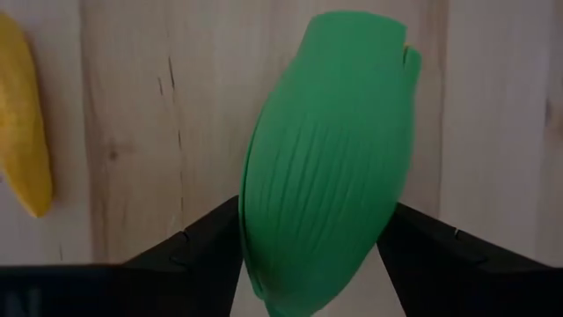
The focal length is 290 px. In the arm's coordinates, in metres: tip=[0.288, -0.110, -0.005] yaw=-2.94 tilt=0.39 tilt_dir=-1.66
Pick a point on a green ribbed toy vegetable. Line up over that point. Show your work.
Green ribbed toy vegetable: pixel (329, 155)
Where the gripper would land: (310, 211)
Error right in the image ~ -0.002 m
Error up in the image ~ 0.019 m
Image right, in the arm's axes = (cos(yaw), sin(yaw)) = (cos(-2.94), sin(-2.94)) = (-0.980, -0.200)
Image up, in the arm's axes = (-sin(yaw), cos(yaw)) = (0.200, -0.980)
Move = error right * image right + error up * image up = -0.002 * (-0.980, -0.200) + 0.019 * (0.200, -0.980) = (0.006, -0.018) m
Target = tip + move = (0.288, -0.110) + (0.006, -0.018) = (0.294, -0.128) m
Distance to move = sqrt(0.006**2 + (-0.018)**2) = 0.019 m
Lined up already (within 0.02 m)? 0.019 < 0.02, so yes
